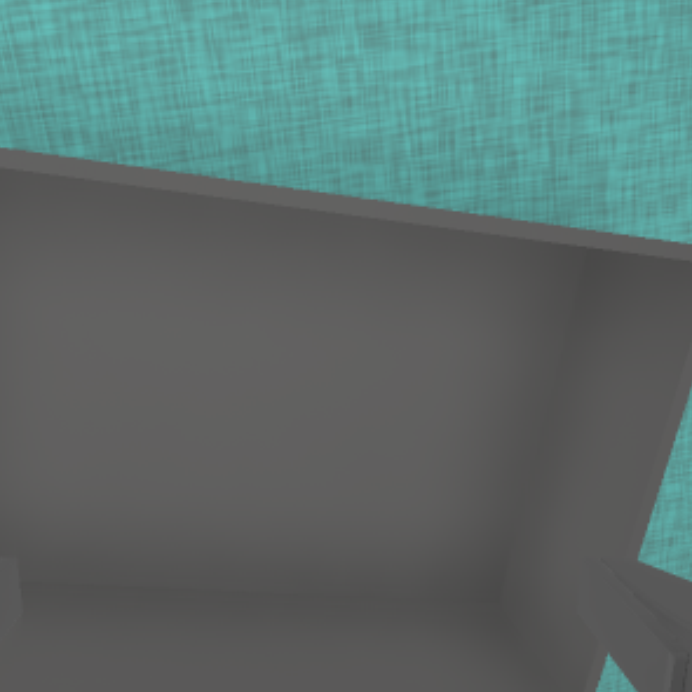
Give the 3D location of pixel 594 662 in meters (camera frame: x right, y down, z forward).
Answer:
(0.075, 0.097, 0.211)

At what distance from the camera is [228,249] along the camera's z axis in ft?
0.738

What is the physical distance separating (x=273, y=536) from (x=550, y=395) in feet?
0.366

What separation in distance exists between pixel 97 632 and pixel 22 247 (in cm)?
12.3

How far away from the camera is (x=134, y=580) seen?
0.241 metres

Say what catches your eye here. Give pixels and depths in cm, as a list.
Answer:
- bin (228, 425): 23.7 cm

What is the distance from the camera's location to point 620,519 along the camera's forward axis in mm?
209

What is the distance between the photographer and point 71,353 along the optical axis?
0.221 m

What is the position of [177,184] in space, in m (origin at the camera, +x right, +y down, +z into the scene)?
(-0.038, -0.035, 0.159)

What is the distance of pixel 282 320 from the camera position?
23.3cm

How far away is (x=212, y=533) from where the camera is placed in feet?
0.799

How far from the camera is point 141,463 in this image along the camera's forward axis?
0.233 metres

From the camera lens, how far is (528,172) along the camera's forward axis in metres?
0.243
